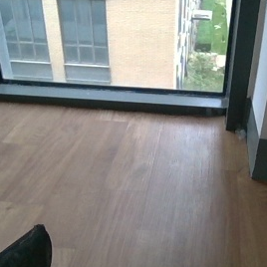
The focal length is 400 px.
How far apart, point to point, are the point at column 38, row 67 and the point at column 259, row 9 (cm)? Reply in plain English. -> The real-world distance between the point at column 38, row 67 and the point at column 259, row 9 is approximately 74.2 centimetres.
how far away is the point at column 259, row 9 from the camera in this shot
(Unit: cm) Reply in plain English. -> In this image, the depth of the point at column 259, row 9 is roughly 92.7 centimetres.
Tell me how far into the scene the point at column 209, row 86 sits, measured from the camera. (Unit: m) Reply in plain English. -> The point at column 209, row 86 sits 1.274 metres from the camera.
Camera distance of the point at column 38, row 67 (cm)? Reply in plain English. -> In this image, the depth of the point at column 38, row 67 is roughly 135.0 centimetres.
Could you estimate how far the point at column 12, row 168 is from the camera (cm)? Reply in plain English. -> The point at column 12, row 168 sits 101.4 centimetres from the camera.
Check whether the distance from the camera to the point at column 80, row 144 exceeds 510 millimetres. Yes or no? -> yes
